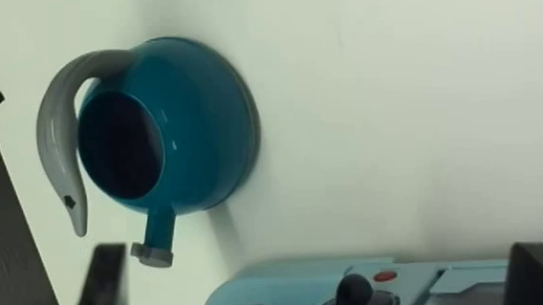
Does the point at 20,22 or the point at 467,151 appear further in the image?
the point at 20,22

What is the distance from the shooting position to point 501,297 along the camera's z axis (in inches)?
13.75

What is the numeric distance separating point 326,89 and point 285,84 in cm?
2.8

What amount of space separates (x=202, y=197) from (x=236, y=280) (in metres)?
0.060

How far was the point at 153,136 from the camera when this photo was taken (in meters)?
0.443

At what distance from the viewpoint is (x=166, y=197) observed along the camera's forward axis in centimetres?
43.7

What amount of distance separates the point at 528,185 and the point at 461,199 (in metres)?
0.036

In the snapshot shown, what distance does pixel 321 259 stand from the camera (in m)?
0.474

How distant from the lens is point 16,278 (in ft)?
2.634

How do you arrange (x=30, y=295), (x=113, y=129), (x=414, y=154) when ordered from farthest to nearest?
(x=30, y=295), (x=113, y=129), (x=414, y=154)

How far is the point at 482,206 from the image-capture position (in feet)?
1.359

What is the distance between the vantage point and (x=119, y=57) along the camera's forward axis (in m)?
0.438

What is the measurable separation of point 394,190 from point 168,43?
17.2 cm

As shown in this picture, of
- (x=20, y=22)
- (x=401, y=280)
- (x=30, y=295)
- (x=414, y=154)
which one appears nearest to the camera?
(x=401, y=280)

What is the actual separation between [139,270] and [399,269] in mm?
241

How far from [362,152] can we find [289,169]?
5.3cm

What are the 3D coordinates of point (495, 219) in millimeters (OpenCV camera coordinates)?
(124, 38, 413)

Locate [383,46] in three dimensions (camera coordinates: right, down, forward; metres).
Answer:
(0.062, -0.060, 0.413)

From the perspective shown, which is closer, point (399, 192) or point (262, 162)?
point (399, 192)

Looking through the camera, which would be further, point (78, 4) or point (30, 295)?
point (30, 295)

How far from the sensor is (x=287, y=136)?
1.507 feet

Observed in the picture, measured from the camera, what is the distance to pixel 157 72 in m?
0.433

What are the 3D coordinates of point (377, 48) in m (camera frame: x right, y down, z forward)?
(0.059, -0.059, 0.415)
